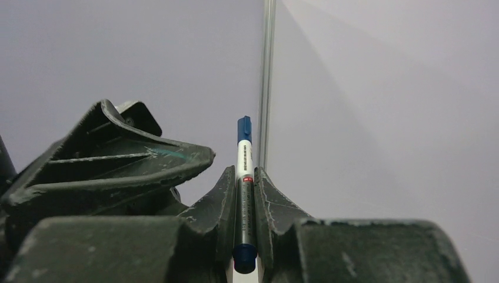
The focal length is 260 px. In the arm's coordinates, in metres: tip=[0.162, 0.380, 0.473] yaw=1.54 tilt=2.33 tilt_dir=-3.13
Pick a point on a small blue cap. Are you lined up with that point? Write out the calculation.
Small blue cap: at (245, 121)
Going straight down, the gripper lands at: (245, 172)
Error right in the image ≈ -0.002 m
Error up in the image ≈ 0.064 m
Image right, in the arm's axes = (cos(yaw), sin(yaw)) = (cos(1.54), sin(1.54)) = (0.031, 1.000)
Image up, in the arm's axes = (-sin(yaw), cos(yaw)) = (-1.000, 0.031)
Move = error right × image right + error up × image up = -0.002 × (0.031, 1.000) + 0.064 × (-1.000, 0.031) = (-0.064, 0.000) m
Goal = tip + move = (0.162, 0.380) + (-0.064, 0.000) = (0.098, 0.380) m
Distance to move = √((-0.064)² + 0.000²) = 0.064 m
Lined up (within 0.02 m)? 0.064 ≥ 0.02, so no
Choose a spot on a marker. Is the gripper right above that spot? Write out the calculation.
Marker: at (245, 253)
Going straight down, the gripper lands at: (245, 172)
Error right in the image ≈ 0.002 m
Error up in the image ≈ -0.052 m
Image right, in the arm's axes = (cos(yaw), sin(yaw)) = (cos(1.54), sin(1.54)) = (0.031, 1.000)
Image up, in the arm's axes = (-sin(yaw), cos(yaw)) = (-1.000, 0.031)
Move = error right × image right + error up × image up = 0.002 × (0.031, 1.000) + (-0.052) × (-1.000, 0.031) = (0.052, 0.000) m
Goal = tip + move = (0.162, 0.380) + (0.052, 0.000) = (0.214, 0.380) m
Distance to move = √(0.052² + 0.000²) = 0.052 m
Lined up (within 0.02 m)? 0.052 ≥ 0.02, so no
